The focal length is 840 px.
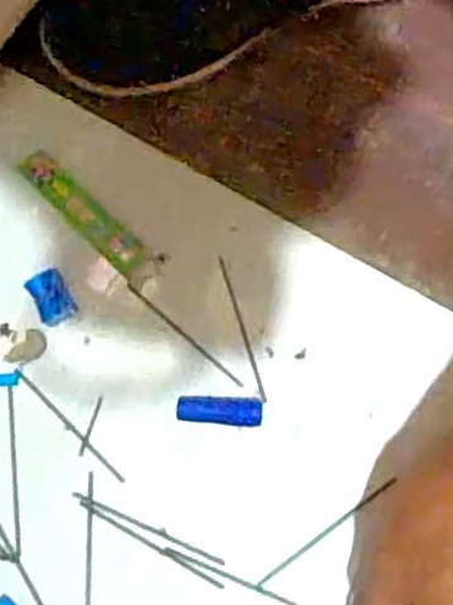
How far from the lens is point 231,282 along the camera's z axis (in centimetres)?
49.3

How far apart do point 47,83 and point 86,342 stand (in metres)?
0.16

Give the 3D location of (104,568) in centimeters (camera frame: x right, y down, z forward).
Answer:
(-6.3, 13.9, 46.1)

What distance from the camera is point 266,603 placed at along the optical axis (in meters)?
0.45

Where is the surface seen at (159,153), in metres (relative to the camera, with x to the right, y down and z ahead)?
(-0.040, -0.090, 0.503)

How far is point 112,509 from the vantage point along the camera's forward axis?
46.9cm

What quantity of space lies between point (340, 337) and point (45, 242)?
183 millimetres

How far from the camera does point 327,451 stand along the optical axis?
1.512ft

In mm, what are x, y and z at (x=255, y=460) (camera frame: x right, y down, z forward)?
(16, 86, 466)

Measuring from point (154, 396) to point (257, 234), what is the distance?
111 millimetres

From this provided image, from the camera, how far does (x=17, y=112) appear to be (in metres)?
0.51

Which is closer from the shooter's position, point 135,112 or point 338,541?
point 338,541

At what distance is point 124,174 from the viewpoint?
1.648 ft

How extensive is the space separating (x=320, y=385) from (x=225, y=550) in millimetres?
101

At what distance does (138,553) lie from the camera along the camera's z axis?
0.46m

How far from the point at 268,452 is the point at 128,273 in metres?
0.13

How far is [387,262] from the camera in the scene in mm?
490

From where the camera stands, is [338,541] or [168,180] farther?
[168,180]

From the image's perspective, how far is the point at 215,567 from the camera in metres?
0.46

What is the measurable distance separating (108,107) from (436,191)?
20.4cm
